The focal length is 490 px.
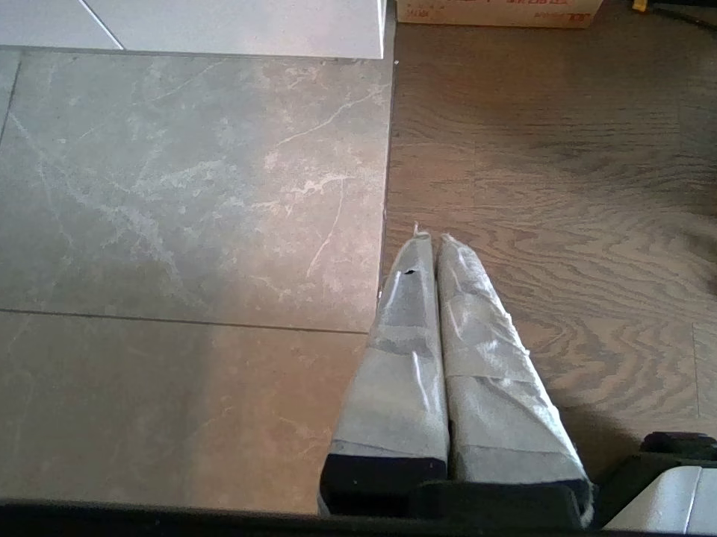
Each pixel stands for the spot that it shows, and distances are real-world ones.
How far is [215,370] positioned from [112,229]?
27.0 cm

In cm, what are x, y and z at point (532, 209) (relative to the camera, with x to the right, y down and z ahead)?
(25.8, -8.6, 69.0)

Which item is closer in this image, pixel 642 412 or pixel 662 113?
pixel 642 412

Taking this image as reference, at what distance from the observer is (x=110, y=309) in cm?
71.1

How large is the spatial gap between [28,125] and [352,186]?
532mm

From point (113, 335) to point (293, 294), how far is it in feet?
0.87

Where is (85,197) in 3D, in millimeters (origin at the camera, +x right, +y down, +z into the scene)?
(-415, -108, 755)

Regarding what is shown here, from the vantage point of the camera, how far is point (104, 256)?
2.395 feet

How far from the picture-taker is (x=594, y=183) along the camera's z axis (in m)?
0.69

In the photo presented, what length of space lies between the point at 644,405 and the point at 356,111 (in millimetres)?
596

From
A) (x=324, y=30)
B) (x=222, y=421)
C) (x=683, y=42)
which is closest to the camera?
(x=324, y=30)

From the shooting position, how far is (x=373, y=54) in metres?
0.64

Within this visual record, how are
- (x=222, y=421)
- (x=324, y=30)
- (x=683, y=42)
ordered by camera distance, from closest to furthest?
(x=324, y=30) → (x=222, y=421) → (x=683, y=42)

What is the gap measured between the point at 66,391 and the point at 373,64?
2.182 feet

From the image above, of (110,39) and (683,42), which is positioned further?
(683,42)

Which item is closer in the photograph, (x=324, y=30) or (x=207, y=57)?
(x=324, y=30)

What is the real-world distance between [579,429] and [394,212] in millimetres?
396

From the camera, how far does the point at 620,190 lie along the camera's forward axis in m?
0.68

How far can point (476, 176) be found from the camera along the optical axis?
710 millimetres

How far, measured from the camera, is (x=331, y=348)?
2.194 feet

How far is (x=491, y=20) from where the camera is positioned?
74.4 cm

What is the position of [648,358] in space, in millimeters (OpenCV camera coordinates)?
(402, 125, 631)

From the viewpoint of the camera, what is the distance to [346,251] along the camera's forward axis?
0.70 m
